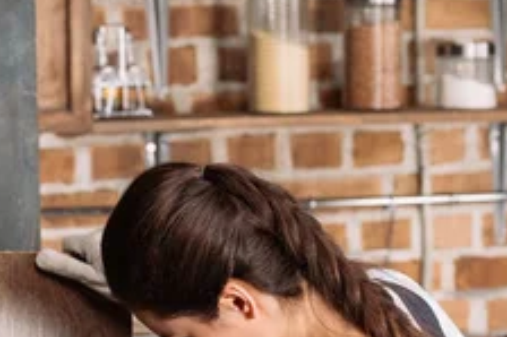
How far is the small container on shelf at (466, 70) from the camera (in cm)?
384.8
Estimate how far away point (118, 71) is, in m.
3.670
